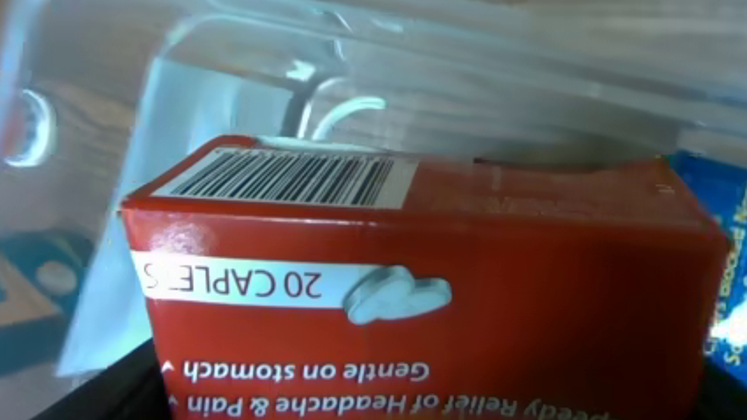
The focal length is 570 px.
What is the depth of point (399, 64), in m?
0.192
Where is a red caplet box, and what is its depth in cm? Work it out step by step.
Location: (406, 301)
Edges: (144, 292), (713, 295)
Apparent span = sqrt((713 - 144)**2 + (295 - 292)**2) = 569 px
Real span ~ 6.1 cm
Distance = focal length * real span / apparent span = 570 * 6.1 / 569 = 6.1 cm
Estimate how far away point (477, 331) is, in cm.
6.2
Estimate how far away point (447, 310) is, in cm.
6.1
